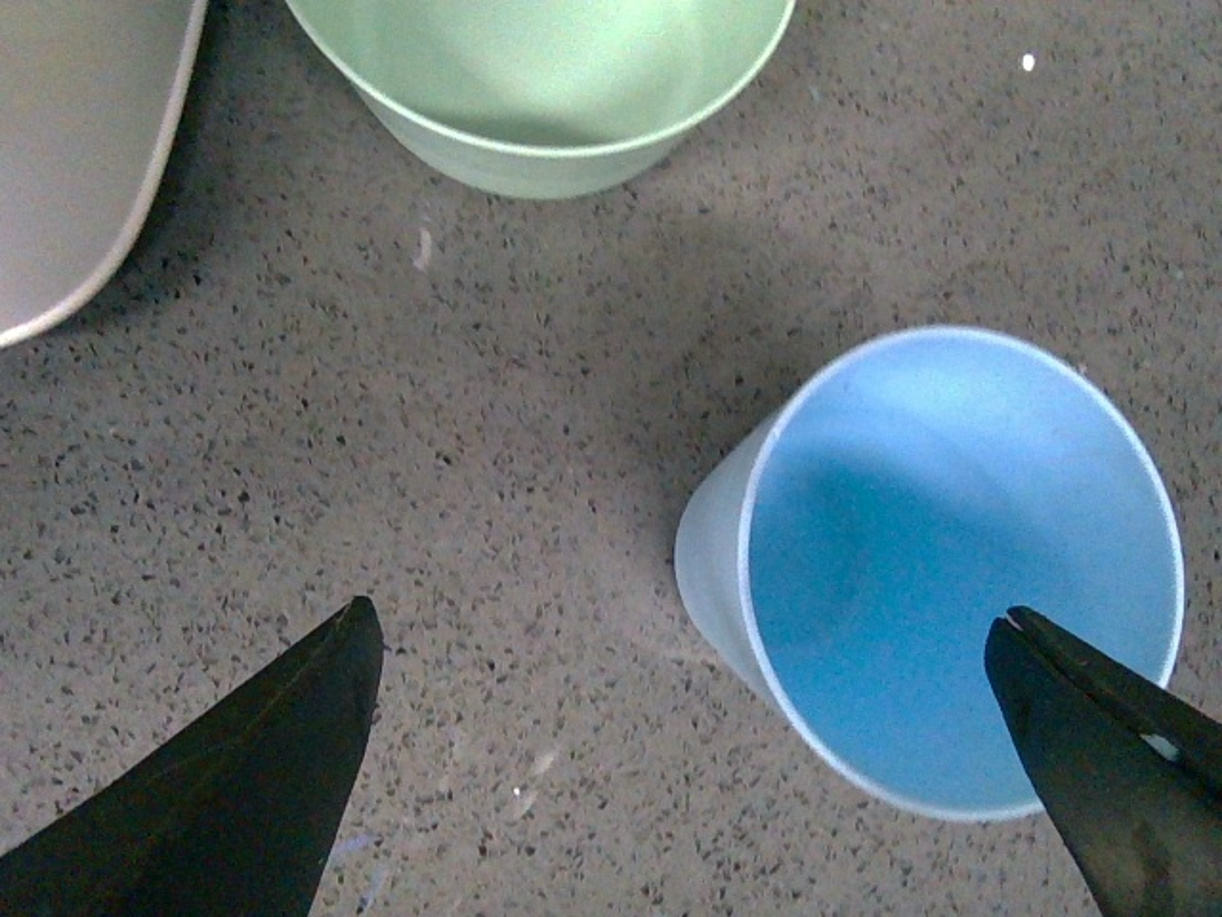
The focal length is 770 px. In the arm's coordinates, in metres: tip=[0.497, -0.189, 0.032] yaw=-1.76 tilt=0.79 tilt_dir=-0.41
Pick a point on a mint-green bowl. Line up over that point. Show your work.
Mint-green bowl: pixel (520, 96)
Spot straight below the gripper: (560, 641)
Error right in the picture ~ -0.018 m
Error up in the picture ~ 0.141 m
Picture right, in the arm's axes = (cos(yaw), sin(yaw)) = (cos(-1.76), sin(-1.76)) = (-0.188, -0.982)
Picture up, in the arm's axes = (-sin(yaw), cos(yaw)) = (0.982, -0.188)
Move = error right * picture right + error up * picture up = -0.018 * (-0.188, -0.982) + 0.141 * (0.982, -0.188) = (0.142, -0.009) m
Goal = tip + move = (0.497, -0.189) + (0.142, -0.009) = (0.639, -0.198) m
Length of the move = sqrt(0.142**2 + (-0.009)**2) = 0.142 m
Lined up already (within 0.02 m)? 0.142 >= 0.02, so no
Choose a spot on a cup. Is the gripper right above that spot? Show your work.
Cup: pixel (948, 478)
Spot straight below the gripper: (560, 641)
Error right in the picture ~ 0.077 m
Error up in the picture ~ 0.035 m
Picture right, in the arm's axes = (cos(yaw), sin(yaw)) = (cos(-1.76), sin(-1.76)) = (-0.188, -0.982)
Picture up, in the arm's axes = (-sin(yaw), cos(yaw)) = (0.982, -0.188)
Move = error right * picture right + error up * picture up = 0.077 * (-0.188, -0.982) + 0.035 * (0.982, -0.188) = (0.020, -0.082) m
Goal = tip + move = (0.497, -0.189) + (0.020, -0.082) = (0.517, -0.271) m
Length of the move = sqrt(0.020**2 + (-0.082)**2) = 0.084 m
Lined up (within 0.02 m)? 0.084 >= 0.02, so no
